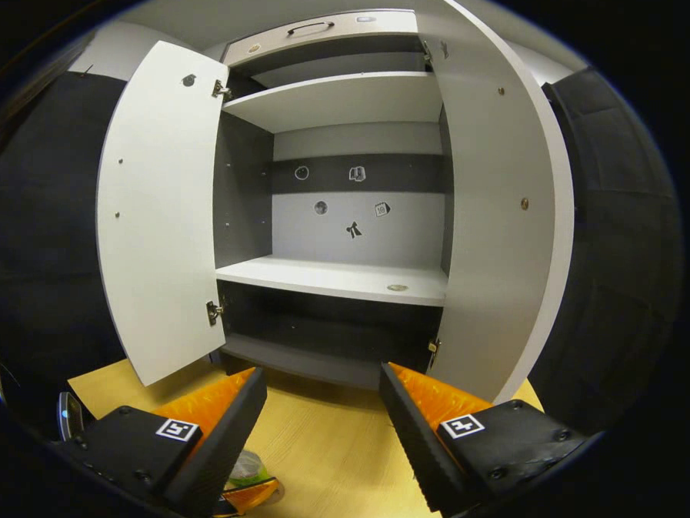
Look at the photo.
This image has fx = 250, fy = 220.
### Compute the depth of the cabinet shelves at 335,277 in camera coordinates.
about 50.5 centimeters

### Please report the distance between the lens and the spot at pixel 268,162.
about 62.8 centimeters

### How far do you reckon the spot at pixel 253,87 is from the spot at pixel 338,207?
about 47.4 centimeters

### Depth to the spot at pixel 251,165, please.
about 56.0 centimeters

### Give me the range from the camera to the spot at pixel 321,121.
about 55.5 centimeters

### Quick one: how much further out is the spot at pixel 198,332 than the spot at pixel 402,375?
about 33.5 centimeters

